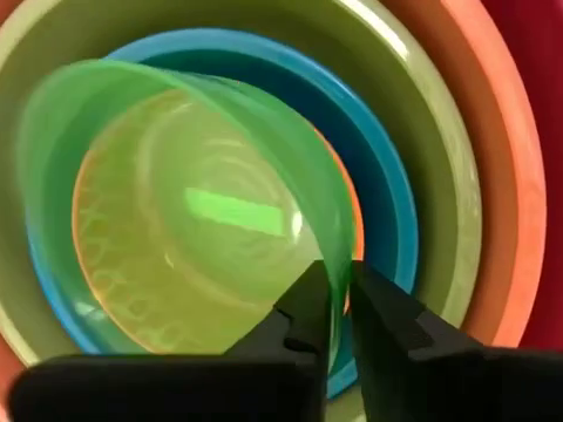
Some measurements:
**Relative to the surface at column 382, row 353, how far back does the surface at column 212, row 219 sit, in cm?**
about 9.2 cm

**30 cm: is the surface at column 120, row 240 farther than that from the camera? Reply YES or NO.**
NO

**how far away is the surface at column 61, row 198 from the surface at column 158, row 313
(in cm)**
about 6.5 cm

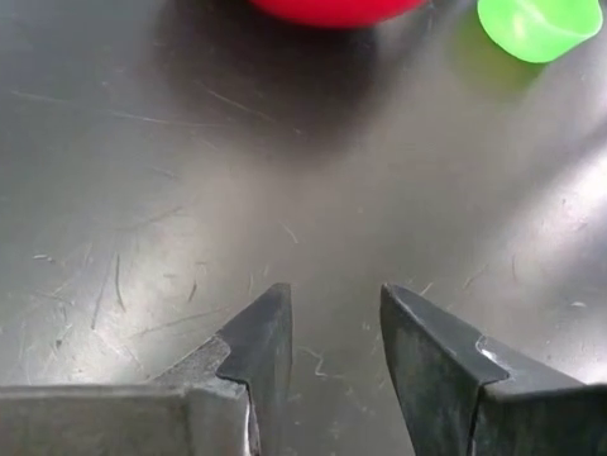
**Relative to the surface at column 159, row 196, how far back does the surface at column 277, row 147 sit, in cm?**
about 3.9 cm

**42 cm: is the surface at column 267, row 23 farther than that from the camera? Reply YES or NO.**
NO

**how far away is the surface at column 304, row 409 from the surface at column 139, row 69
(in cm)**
about 22.5 cm

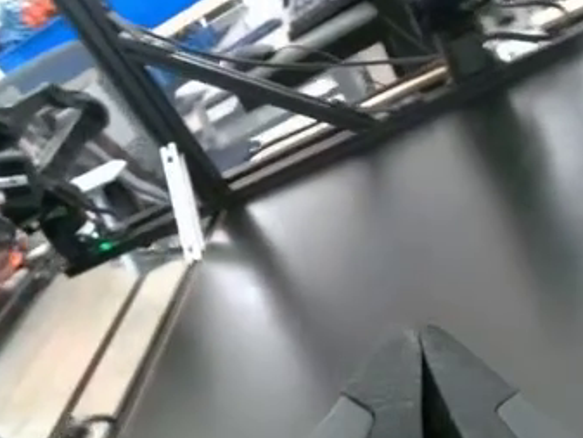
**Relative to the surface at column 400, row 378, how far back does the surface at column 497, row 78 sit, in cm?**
about 49.3 cm

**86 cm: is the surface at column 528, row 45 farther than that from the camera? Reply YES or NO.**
NO

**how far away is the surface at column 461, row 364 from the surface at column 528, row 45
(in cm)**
about 56.2 cm

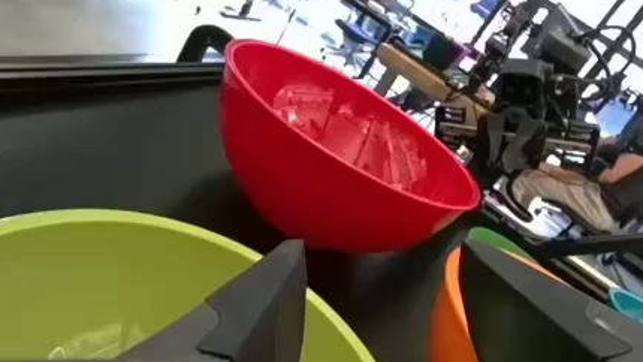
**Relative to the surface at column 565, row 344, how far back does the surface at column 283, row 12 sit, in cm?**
about 351.0 cm

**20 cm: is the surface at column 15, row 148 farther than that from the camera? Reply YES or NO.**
YES

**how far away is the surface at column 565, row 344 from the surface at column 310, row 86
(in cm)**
about 44.1 cm

